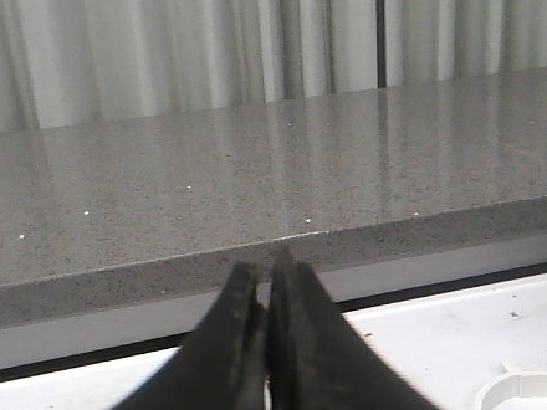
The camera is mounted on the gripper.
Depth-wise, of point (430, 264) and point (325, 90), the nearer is point (430, 264).
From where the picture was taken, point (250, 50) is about 48 in away.
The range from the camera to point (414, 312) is 25 in.
